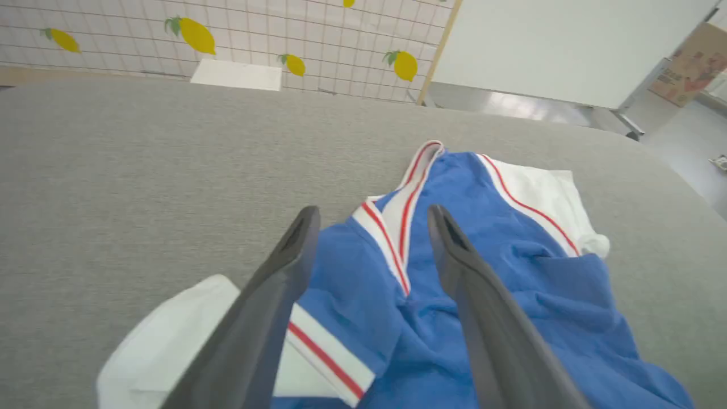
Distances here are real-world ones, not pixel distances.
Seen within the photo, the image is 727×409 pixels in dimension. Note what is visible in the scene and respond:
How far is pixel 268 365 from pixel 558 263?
0.26 metres

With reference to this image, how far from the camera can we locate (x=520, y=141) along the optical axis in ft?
1.32

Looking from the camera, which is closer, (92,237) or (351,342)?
(351,342)

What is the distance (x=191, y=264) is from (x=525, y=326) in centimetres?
20.8

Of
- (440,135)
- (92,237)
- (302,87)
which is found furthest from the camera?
(302,87)

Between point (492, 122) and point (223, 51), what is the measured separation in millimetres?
723

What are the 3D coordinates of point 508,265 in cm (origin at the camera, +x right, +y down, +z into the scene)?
(12.0, 6.0, 22.7)

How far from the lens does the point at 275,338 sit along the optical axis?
0.221 ft

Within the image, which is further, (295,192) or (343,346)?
(295,192)

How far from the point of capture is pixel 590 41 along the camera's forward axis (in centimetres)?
105.1

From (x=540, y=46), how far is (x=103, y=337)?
54.51 inches

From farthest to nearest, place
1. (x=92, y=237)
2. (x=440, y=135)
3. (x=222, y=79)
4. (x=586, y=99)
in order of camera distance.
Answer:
(x=586, y=99)
(x=222, y=79)
(x=440, y=135)
(x=92, y=237)

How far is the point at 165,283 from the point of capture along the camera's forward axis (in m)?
0.18

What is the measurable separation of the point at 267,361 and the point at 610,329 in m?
0.27

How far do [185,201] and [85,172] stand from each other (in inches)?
3.68

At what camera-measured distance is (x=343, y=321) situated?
16.6 centimetres

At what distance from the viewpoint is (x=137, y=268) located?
0.19 metres

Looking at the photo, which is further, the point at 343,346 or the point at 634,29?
the point at 634,29

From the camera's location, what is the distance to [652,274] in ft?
0.92

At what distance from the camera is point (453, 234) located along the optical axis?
0.306 ft

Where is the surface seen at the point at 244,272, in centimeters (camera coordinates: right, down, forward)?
(-8.5, 5.7, 19.9)

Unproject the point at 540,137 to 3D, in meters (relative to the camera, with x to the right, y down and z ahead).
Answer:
(0.281, -0.088, 0.431)

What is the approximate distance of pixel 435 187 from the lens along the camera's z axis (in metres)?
0.28
